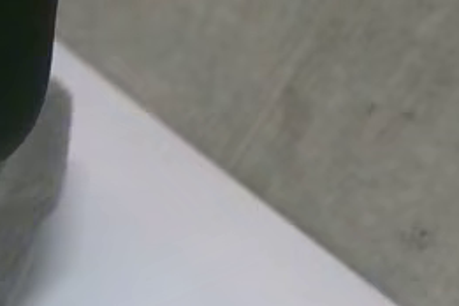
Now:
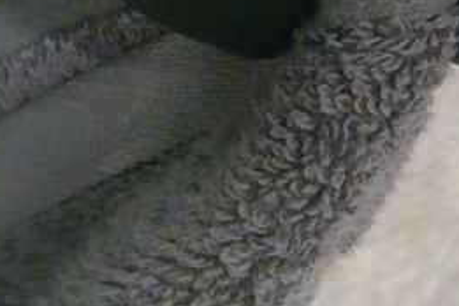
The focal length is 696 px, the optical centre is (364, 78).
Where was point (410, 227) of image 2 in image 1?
out of view
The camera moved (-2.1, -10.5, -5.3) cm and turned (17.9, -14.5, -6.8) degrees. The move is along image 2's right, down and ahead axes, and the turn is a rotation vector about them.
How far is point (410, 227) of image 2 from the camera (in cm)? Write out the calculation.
Match in image 1: out of view, so can't triangulate
Estimated depth ≈ 83.4 cm
